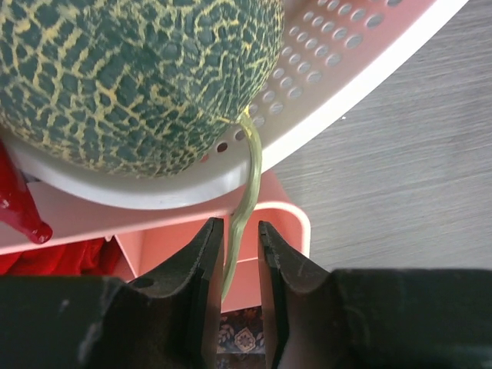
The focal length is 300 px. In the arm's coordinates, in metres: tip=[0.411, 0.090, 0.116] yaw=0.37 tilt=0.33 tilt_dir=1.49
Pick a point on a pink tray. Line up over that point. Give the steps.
Pink tray: at (288, 231)
Spot straight below the gripper: (238, 217)
Error right in the picture ≈ 0.041 m
Error up in the picture ≈ -0.049 m
Picture right, in the arm's axes = (cos(yaw), sin(yaw)) = (cos(0.37), sin(0.37)) = (0.932, 0.362)
Picture up, in the arm's axes = (-sin(yaw), cos(yaw)) = (-0.362, 0.932)
Move = error right × picture right + error up × picture up = 0.041 × (0.932, 0.362) + (-0.049) × (-0.362, 0.932) = (0.056, -0.031) m
Goal = tip + move = (0.411, 0.090) + (0.056, -0.031) = (0.467, 0.059) m
Distance to move = √(0.056² + (-0.031)²) = 0.064 m
Lined up before the move (within 0.02 m)? 0.064 ≥ 0.02, so no
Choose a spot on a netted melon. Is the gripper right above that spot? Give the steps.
Netted melon: at (131, 77)
Spot straight below the gripper: (238, 217)
Error right in the picture ≈ -0.030 m
Error up in the picture ≈ 0.079 m
Picture right, in the arm's axes = (cos(yaw), sin(yaw)) = (cos(0.37), sin(0.37)) = (0.932, 0.362)
Picture up, in the arm's axes = (-sin(yaw), cos(yaw)) = (-0.362, 0.932)
Move = error right × picture right + error up × picture up = -0.030 × (0.932, 0.362) + 0.079 × (-0.362, 0.932) = (-0.057, 0.063) m
Goal = tip + move = (0.411, 0.090) + (-0.057, 0.063) = (0.354, 0.153) m
Distance to move = √((-0.057)² + 0.063²) = 0.085 m
Lined up (within 0.02 m)? 0.085 ≥ 0.02, so no
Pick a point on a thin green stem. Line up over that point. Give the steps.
Thin green stem: at (253, 182)
Spot straight below the gripper: (238, 217)
Error right in the picture ≈ 0.008 m
Error up in the picture ≈ 0.020 m
Picture right, in the arm's axes = (cos(yaw), sin(yaw)) = (cos(0.37), sin(0.37)) = (0.932, 0.362)
Picture up, in the arm's axes = (-sin(yaw), cos(yaw)) = (-0.362, 0.932)
Move = error right × picture right + error up × picture up = 0.008 × (0.932, 0.362) + 0.020 × (-0.362, 0.932) = (0.000, 0.022) m
Goal = tip + move = (0.411, 0.090) + (0.000, 0.022) = (0.411, 0.112) m
Distance to move = √(0.000² + 0.022²) = 0.022 m
Lined up before the move (within 0.02 m)? 0.022 ≥ 0.02, so no
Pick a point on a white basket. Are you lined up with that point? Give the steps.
White basket: at (361, 69)
Spot straight below the gripper: (238, 217)
Error right in the picture ≈ 0.055 m
Error up in the picture ≈ 0.069 m
Picture right, in the arm's axes = (cos(yaw), sin(yaw)) = (cos(0.37), sin(0.37)) = (0.932, 0.362)
Picture up, in the arm's axes = (-sin(yaw), cos(yaw)) = (-0.362, 0.932)
Move = error right × picture right + error up × picture up = 0.055 × (0.932, 0.362) + 0.069 × (-0.362, 0.932) = (0.026, 0.084) m
Goal = tip + move = (0.411, 0.090) + (0.026, 0.084) = (0.437, 0.174) m
Distance to move = √(0.026² + 0.084²) = 0.088 m
Lined up (within 0.02 m)? 0.088 ≥ 0.02, so no
